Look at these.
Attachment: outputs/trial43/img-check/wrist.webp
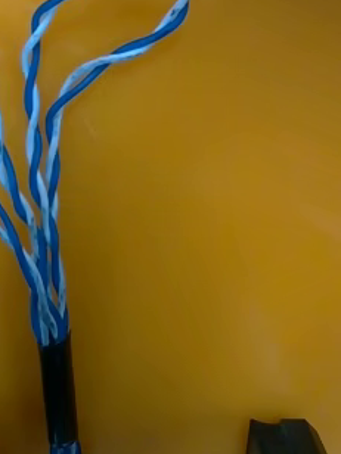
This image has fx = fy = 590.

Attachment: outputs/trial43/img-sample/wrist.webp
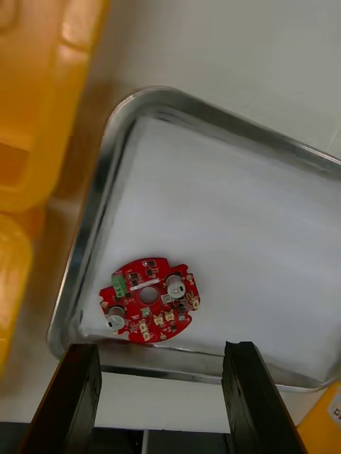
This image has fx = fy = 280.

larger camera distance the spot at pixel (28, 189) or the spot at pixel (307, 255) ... the spot at pixel (307, 255)
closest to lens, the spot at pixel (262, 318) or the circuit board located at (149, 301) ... the circuit board located at (149, 301)
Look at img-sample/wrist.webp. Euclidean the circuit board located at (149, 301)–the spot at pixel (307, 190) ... 18.1 cm
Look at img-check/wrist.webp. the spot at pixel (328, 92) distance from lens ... 8.9 cm
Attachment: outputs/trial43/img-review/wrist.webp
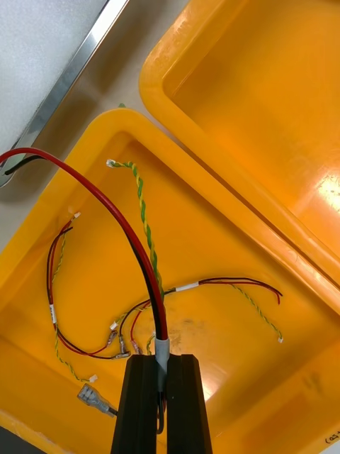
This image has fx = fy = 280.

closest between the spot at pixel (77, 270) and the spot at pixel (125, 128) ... the spot at pixel (125, 128)
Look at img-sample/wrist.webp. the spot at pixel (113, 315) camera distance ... 25.1 cm
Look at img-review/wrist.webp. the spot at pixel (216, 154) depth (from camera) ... 18.8 cm
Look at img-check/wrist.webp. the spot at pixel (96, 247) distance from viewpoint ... 9.5 cm
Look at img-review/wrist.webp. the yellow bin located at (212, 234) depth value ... 27.2 cm
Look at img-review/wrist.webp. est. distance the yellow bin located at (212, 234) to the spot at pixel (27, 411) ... 25.5 cm
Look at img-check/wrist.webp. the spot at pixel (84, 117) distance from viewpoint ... 8.8 cm
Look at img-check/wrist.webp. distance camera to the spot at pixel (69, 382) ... 10.1 cm
